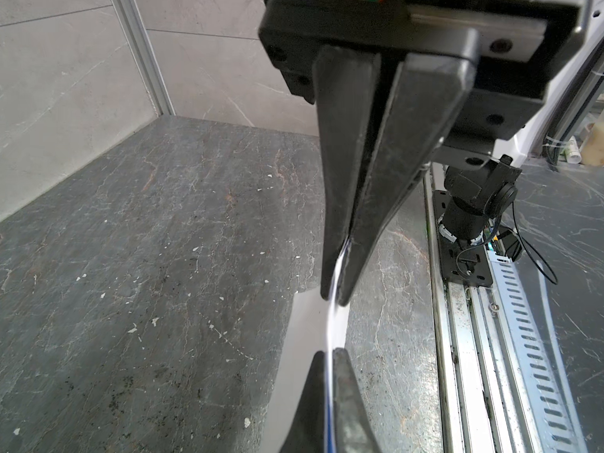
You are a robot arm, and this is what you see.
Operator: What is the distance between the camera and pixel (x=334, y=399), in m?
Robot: 0.07 meters
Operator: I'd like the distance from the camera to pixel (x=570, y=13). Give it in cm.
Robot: 6 centimeters
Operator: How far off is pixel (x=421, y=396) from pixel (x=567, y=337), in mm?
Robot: 213 millimeters
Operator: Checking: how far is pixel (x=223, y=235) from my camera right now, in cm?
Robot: 45 centimeters
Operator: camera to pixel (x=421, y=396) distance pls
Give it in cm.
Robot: 28 centimeters
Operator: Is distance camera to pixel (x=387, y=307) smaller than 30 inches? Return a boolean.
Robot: true
